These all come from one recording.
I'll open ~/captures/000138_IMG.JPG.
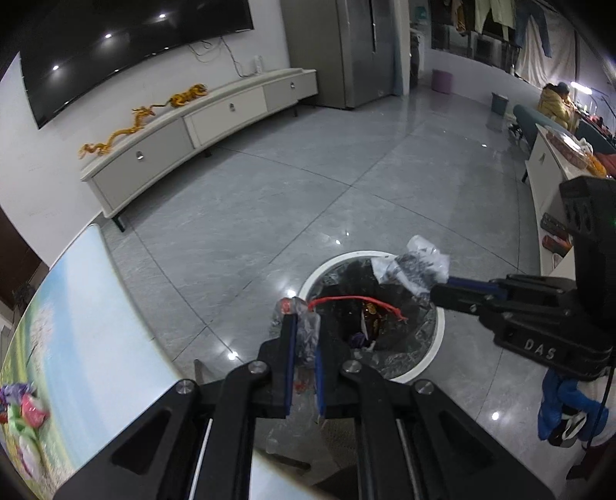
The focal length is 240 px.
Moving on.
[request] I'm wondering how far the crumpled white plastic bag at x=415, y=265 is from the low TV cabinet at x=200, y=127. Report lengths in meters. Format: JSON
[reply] {"value_m": 1.404}
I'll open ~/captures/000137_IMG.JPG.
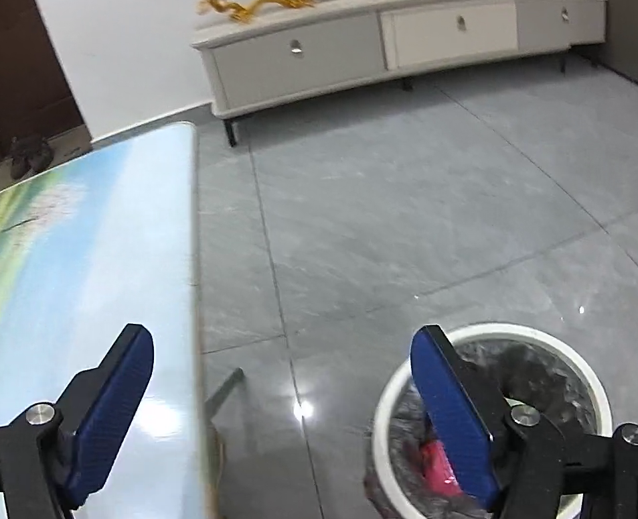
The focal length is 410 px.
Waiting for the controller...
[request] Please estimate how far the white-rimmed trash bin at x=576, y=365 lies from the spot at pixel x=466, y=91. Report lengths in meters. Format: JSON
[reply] {"value_m": 1.401}
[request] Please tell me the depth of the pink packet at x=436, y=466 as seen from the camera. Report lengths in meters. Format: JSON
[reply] {"value_m": 0.398}
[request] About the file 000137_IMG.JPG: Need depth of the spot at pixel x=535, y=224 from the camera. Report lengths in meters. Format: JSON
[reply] {"value_m": 0.900}
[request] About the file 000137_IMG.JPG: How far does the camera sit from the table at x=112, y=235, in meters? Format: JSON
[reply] {"value_m": 0.336}
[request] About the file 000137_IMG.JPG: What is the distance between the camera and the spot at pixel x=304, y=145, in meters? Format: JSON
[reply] {"value_m": 1.357}
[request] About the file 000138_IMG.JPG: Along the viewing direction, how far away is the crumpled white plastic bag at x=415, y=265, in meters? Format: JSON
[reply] {"value_m": 0.176}
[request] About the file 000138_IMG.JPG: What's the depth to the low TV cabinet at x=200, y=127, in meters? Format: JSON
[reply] {"value_m": 1.122}
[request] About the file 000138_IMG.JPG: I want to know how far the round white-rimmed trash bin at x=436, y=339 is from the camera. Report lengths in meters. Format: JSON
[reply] {"value_m": 0.310}
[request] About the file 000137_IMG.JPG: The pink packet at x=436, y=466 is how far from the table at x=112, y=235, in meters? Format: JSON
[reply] {"value_m": 0.403}
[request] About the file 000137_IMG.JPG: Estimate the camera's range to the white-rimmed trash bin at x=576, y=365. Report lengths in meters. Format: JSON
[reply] {"value_m": 0.368}
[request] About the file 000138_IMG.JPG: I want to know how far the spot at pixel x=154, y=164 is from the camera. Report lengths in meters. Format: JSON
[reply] {"value_m": 1.019}
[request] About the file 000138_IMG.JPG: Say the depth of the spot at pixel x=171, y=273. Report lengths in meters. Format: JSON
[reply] {"value_m": 0.804}
